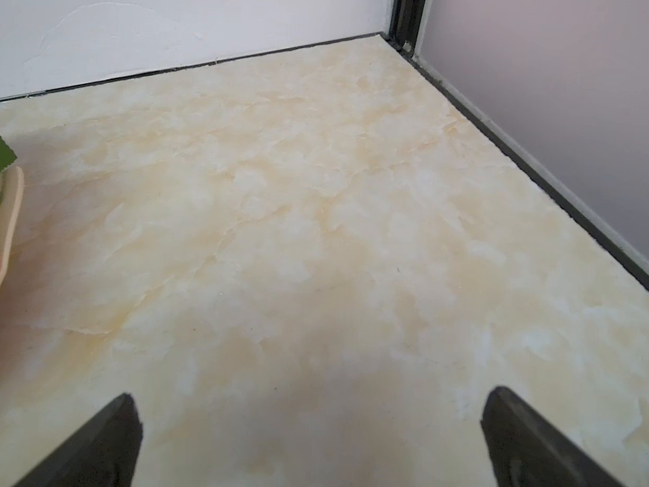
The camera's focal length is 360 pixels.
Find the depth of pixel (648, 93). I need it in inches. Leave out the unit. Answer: 10.4
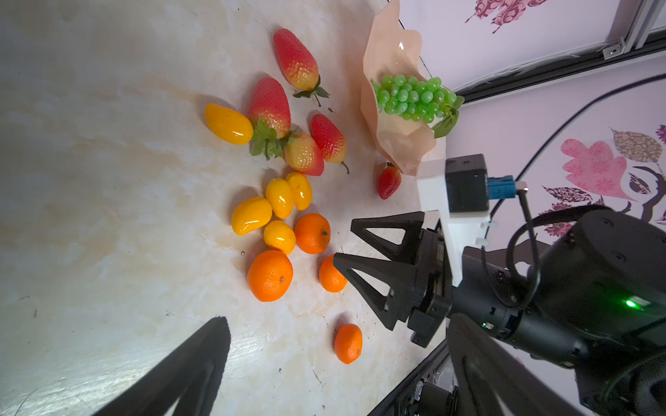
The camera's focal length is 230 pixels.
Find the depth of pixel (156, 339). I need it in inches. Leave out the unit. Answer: 6.3
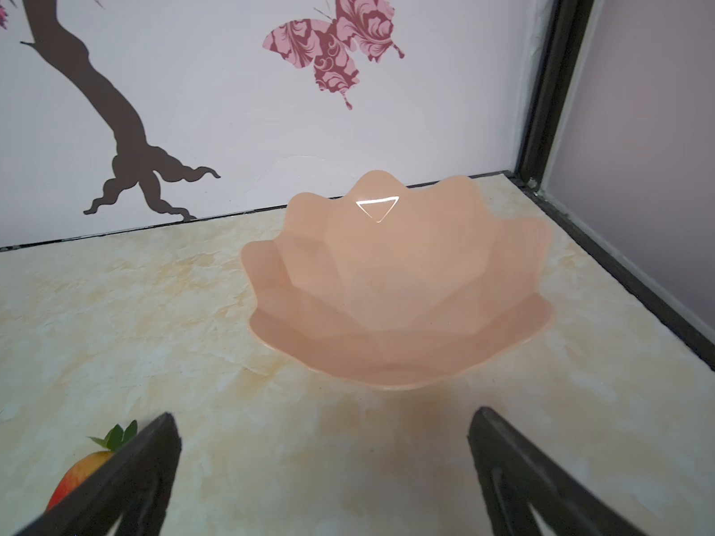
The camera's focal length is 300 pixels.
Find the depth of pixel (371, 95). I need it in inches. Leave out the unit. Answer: 17.5
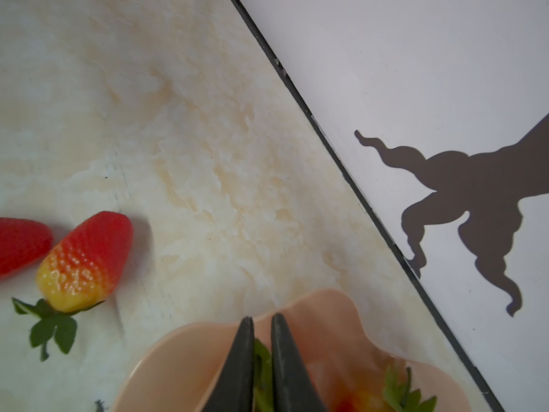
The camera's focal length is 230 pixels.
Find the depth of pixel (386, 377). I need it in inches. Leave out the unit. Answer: 6.0
